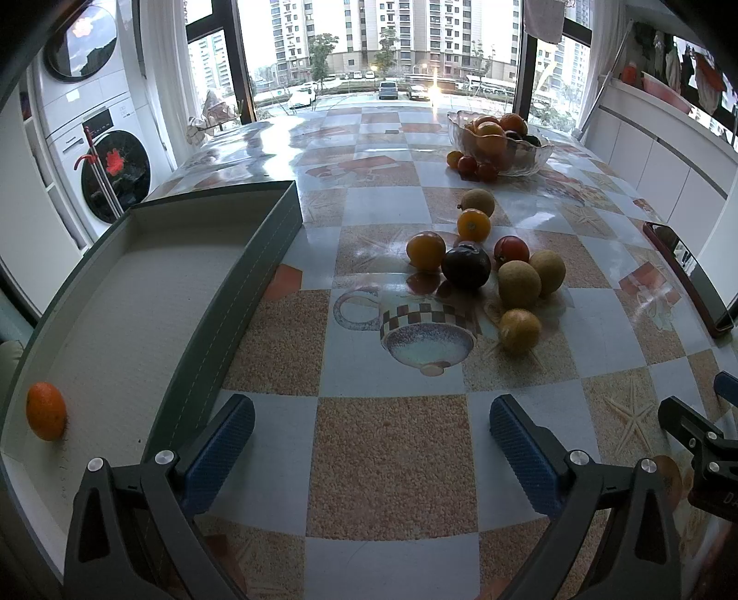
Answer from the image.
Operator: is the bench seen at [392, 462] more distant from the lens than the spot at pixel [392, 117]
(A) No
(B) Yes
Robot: A
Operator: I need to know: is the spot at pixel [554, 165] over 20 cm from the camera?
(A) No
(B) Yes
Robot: B
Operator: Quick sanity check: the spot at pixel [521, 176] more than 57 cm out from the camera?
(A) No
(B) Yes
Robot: A
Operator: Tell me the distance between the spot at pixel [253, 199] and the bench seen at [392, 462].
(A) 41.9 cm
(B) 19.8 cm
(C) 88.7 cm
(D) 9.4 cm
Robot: B
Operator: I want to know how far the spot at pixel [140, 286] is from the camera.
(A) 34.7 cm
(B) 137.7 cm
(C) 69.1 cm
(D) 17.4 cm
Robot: D
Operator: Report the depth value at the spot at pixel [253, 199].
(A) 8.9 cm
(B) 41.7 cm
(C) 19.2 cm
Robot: C
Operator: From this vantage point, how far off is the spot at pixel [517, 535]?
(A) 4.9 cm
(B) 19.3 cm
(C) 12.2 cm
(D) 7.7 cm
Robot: D
